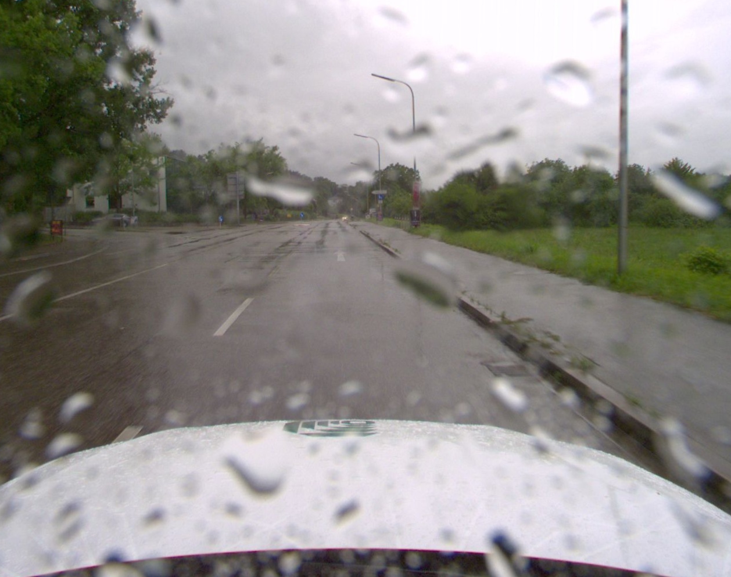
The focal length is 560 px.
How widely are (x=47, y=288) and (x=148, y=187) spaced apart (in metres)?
62.5

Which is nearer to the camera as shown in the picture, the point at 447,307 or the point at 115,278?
the point at 447,307

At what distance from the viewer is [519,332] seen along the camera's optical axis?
664 cm

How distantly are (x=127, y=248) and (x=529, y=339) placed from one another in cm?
2186

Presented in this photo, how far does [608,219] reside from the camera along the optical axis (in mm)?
80181

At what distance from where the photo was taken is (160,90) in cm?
2814

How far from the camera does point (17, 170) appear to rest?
2639 cm

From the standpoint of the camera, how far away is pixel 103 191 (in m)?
67.1

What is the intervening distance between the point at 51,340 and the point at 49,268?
407 inches

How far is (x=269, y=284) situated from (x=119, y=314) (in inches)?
149

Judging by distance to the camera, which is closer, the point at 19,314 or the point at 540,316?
the point at 540,316

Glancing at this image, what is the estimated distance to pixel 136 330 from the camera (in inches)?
289

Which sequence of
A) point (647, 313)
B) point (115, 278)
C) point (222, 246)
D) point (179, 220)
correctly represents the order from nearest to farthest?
point (647, 313)
point (115, 278)
point (222, 246)
point (179, 220)

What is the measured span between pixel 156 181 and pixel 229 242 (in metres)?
46.4

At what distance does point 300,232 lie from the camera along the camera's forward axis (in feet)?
214

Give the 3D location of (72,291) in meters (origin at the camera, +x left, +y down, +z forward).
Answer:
(5.69, 0.05, 10.55)

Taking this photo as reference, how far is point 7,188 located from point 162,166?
150 feet

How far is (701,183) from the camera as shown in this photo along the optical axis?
82.4 metres

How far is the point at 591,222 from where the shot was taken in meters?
80.5

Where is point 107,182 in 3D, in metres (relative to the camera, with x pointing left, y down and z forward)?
(33.46, -13.44, 68.99)

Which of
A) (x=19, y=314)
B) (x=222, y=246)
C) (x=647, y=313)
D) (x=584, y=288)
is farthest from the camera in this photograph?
(x=222, y=246)

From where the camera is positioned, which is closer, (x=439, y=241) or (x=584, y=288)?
(x=584, y=288)

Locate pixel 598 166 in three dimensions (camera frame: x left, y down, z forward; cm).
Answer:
(-3215, -1715, 8005)
